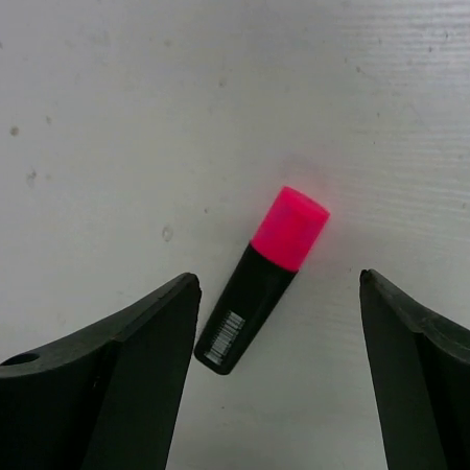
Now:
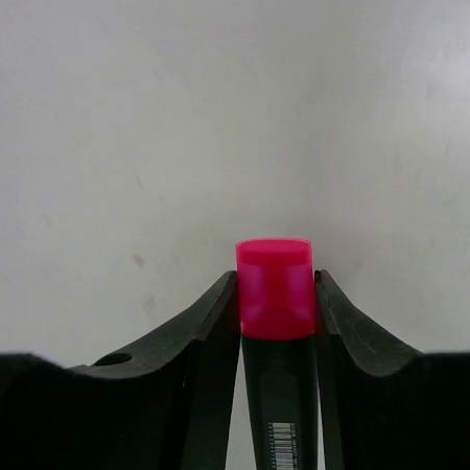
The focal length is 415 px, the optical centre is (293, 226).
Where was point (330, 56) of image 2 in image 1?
out of view
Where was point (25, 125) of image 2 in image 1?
out of view
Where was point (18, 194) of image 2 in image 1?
out of view
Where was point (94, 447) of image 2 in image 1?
on the gripper
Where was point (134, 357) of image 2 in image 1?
on the gripper
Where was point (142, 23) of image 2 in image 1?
out of view
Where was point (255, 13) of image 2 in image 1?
out of view
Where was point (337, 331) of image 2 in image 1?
on the gripper
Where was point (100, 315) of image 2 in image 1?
out of view
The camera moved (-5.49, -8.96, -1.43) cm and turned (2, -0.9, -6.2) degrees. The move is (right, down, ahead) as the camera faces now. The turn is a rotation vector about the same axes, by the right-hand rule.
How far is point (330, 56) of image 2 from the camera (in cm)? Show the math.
Same point in image 1: out of view, so can't triangulate
Depth by eye ≈ 20.5 cm
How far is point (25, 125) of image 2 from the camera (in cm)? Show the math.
Same point in image 1: out of view, so can't triangulate
Depth by eye ≈ 25.8 cm
